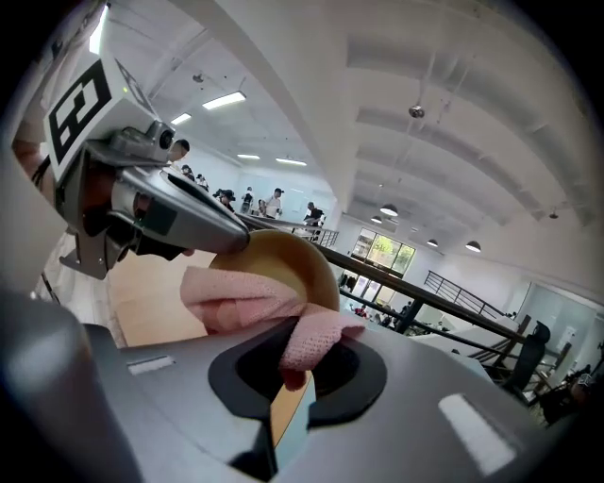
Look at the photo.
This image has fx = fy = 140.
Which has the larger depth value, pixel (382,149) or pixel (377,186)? Pixel (377,186).
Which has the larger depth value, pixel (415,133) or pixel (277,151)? Pixel (277,151).
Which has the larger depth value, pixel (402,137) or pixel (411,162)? Pixel (411,162).
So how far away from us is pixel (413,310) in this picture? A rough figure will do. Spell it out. Eighty centimetres.
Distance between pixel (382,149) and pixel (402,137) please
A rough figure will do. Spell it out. Eighty-four centimetres.
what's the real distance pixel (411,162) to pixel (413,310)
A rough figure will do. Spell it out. Four hundred fifty-three centimetres.
